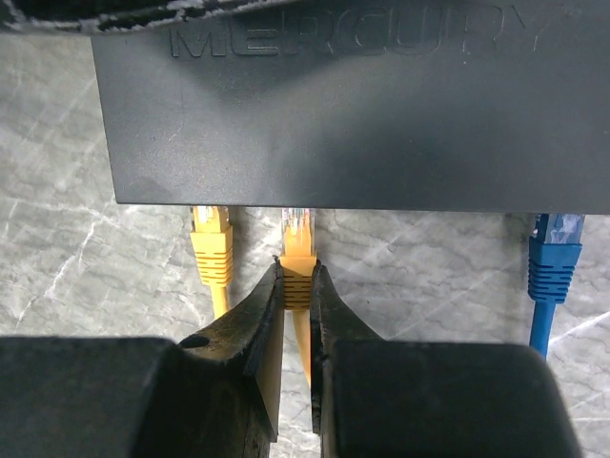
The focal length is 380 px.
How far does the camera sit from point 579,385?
15.5cm

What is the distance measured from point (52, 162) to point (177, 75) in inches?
3.13

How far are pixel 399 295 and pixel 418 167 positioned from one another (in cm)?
6.0

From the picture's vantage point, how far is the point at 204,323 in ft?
0.54

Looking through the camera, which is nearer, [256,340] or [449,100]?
[256,340]

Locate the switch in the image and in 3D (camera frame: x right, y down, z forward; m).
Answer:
(324, 106), at (0.004, -0.034, 0.107)

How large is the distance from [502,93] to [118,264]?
15.6cm

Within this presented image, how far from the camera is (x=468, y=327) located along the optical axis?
0.499ft

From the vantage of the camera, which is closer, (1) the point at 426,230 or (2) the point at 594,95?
(2) the point at 594,95

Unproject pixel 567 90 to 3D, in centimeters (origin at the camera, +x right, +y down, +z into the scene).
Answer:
(6.9, -3.7, 10.0)

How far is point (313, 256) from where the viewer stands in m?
0.14

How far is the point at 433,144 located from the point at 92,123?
12.4cm

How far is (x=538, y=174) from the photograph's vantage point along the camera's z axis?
108mm

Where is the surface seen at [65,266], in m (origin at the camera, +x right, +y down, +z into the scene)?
(-0.108, 0.017, 0.162)

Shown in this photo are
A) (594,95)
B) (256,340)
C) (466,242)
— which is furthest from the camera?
(466,242)

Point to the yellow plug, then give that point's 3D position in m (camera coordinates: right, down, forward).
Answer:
[297, 250], at (-0.005, 0.009, 0.137)

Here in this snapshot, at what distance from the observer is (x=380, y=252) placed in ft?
0.48

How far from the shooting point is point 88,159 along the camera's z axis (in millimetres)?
146

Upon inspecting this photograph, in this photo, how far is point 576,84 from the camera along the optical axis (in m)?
0.10
